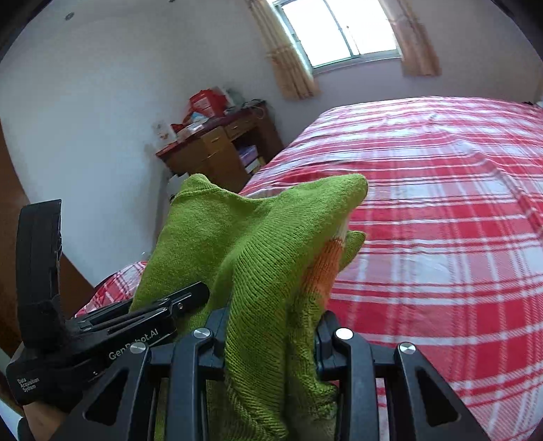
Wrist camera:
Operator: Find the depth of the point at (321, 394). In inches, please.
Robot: Close to 2.3 in.
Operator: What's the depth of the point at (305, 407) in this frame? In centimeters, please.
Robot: About 5.9 cm from the camera.
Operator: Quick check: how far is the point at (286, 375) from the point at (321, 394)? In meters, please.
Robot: It comes to 0.017 m.
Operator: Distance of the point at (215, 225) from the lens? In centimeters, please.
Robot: Around 19.9 cm.
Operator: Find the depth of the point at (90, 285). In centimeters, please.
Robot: It's about 111.5 cm away.
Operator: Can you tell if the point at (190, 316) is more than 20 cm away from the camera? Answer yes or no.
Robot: No
